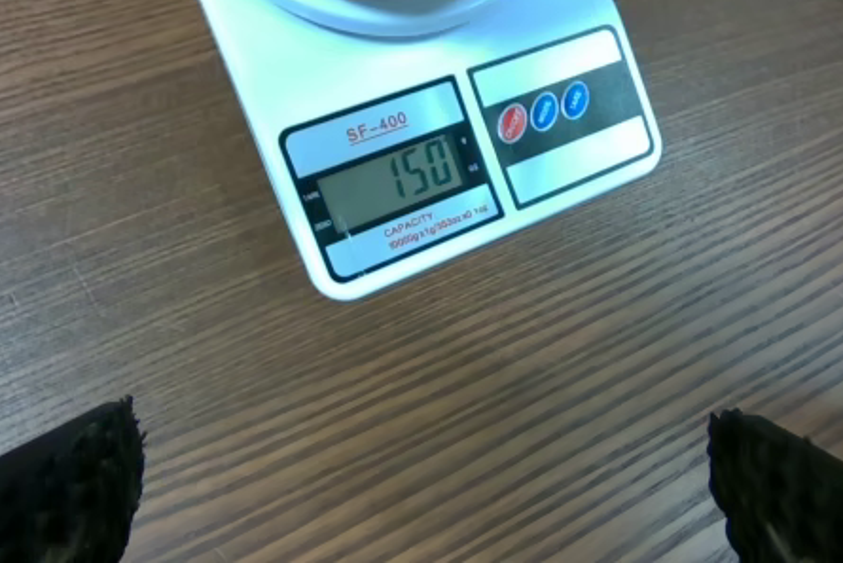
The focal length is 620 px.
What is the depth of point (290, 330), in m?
0.217
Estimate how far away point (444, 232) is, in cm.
22.1
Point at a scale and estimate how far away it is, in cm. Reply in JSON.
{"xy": [449, 116], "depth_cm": 22.3}
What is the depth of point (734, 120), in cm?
28.1
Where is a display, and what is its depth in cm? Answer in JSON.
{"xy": [408, 175], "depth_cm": 21.8}
